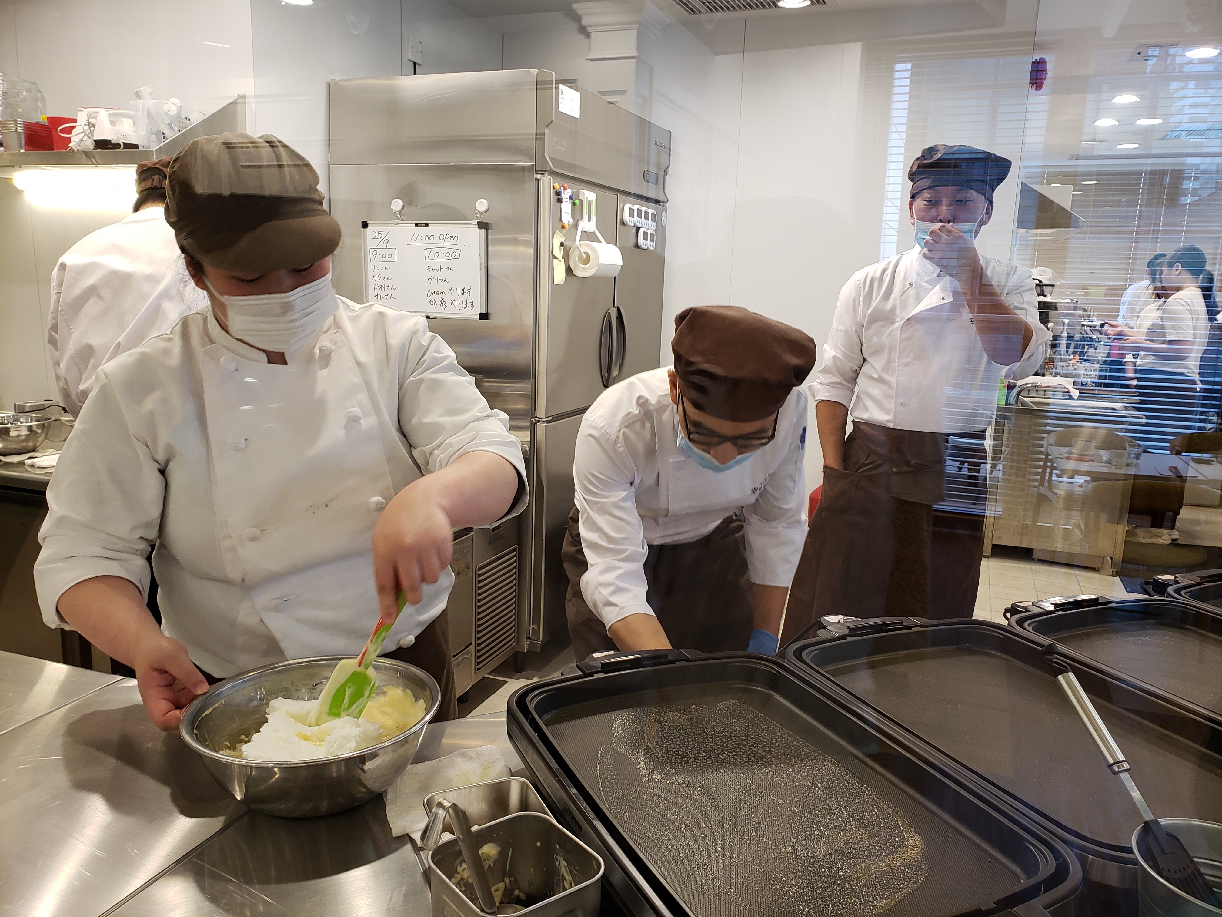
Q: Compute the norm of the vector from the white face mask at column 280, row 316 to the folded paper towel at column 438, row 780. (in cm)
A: The actual distance between the white face mask at column 280, row 316 and the folded paper towel at column 438, row 780 is close to 60.9 centimeters.
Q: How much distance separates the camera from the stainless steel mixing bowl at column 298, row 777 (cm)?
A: The stainless steel mixing bowl at column 298, row 777 sits 88.2 centimeters from the camera.
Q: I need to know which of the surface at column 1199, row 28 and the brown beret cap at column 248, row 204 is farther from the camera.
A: Between the surface at column 1199, row 28 and the brown beret cap at column 248, row 204, the greater distance from the camera belongs to the brown beret cap at column 248, row 204.
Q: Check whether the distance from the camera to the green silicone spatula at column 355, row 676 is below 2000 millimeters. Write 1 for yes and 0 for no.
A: 1
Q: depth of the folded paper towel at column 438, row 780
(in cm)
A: The folded paper towel at column 438, row 780 has a depth from the camera of 98.4 centimeters.
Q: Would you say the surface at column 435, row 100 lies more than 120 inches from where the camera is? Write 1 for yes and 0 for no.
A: 0
